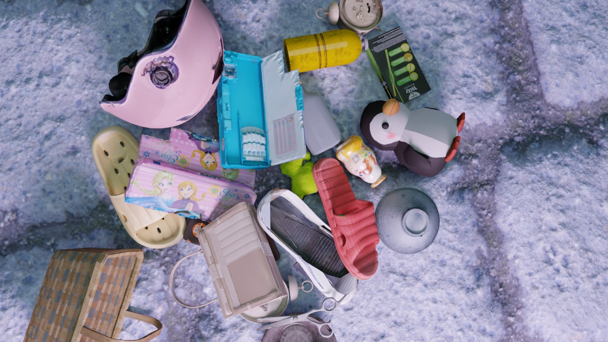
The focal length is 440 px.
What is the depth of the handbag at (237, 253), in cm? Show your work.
Opposite edges: (227, 210), (261, 305)
Physical span ≈ 18.1 cm
Span in pixels = √((261 - 227)² + (305 - 210)²) = 101 px
Distance = focal length × physical span / span in pixels = 440 × 18.1 / 101 = 78.9 cm
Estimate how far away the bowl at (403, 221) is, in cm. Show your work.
Opposite edges: (407, 187), (407, 254)
Physical span ≈ 13.2 cm
Span in pixels = 254 - 187 = 67 px
Distance = focal length × physical span / span in pixels = 440 × 13.2 / 67 = 86.7 cm
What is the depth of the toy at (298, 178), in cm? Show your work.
Opposite edges: (294, 160), (311, 194)
Physical span ≈ 7.6 cm
Span in pixels = √((311 - 294)² + (194 - 160)²) = 38 px
Distance = focal length × physical span / span in pixels = 440 × 7.6 / 38 = 88.0 cm
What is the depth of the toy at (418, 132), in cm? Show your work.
Opposite edges: (359, 127), (458, 147)
Physical span ≈ 19.9 cm
Span in pixels = √((458 - 359)² + (147 - 127)²) = 101 px
Distance = focal length × physical span / span in pixels = 440 × 19.9 / 101 = 86.7 cm
